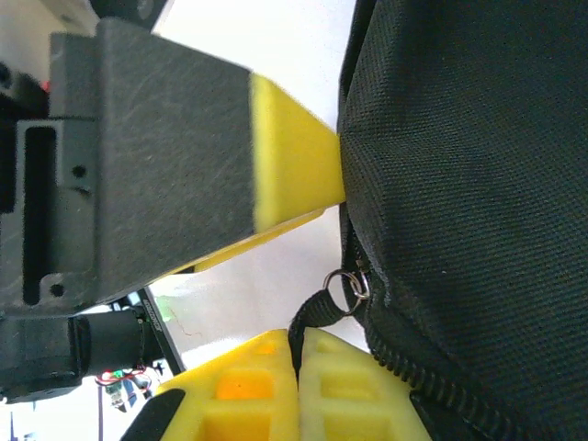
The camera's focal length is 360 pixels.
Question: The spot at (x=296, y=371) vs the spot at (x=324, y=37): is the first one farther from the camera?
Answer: no

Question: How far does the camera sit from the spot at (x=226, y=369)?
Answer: 71 millimeters

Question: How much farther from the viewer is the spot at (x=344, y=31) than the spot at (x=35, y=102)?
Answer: 175 millimeters

